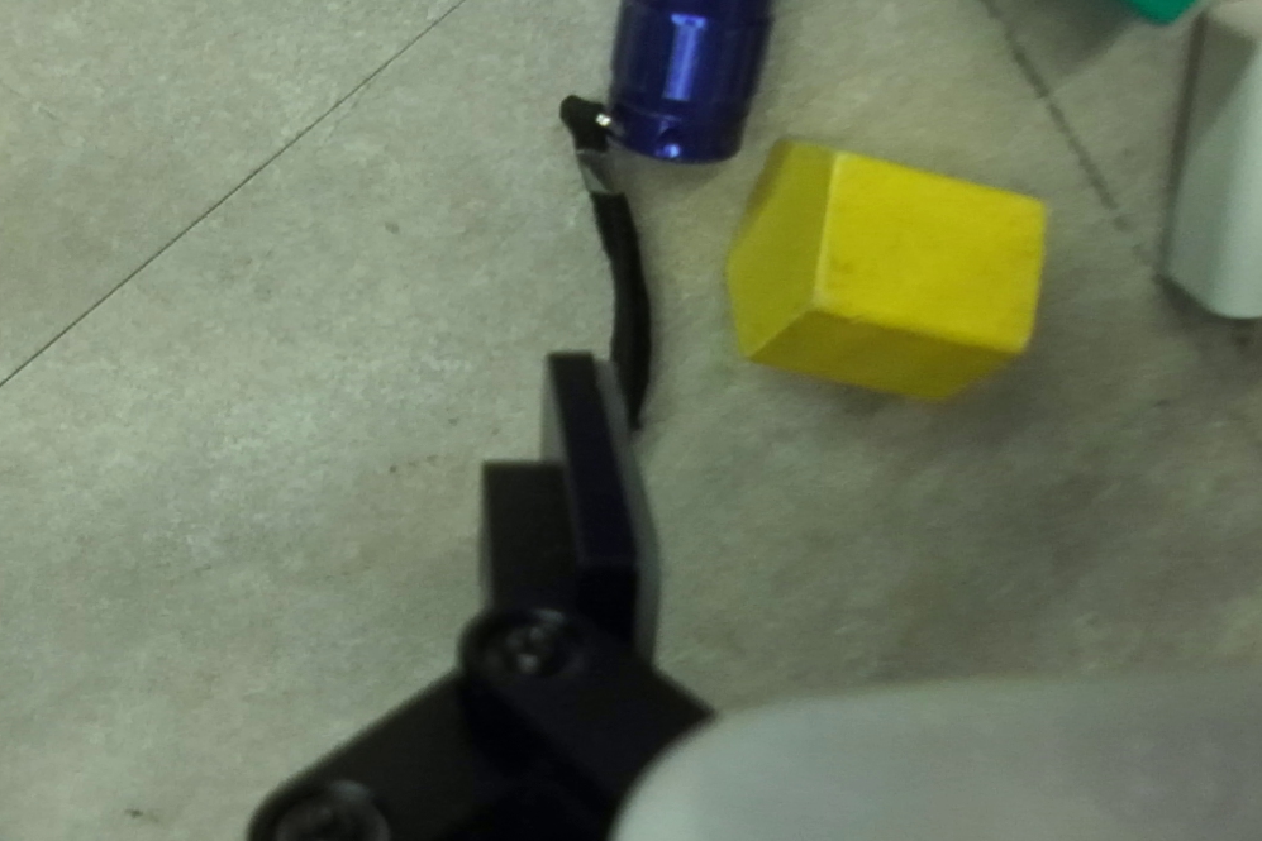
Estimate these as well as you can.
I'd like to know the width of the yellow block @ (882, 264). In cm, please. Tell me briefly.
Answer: The real width of the yellow block @ (882, 264) is roughly 5.2 cm.
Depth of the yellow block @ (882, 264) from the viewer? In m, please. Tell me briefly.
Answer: In this image, the depth of the yellow block @ (882, 264) is roughly 0.223 m.
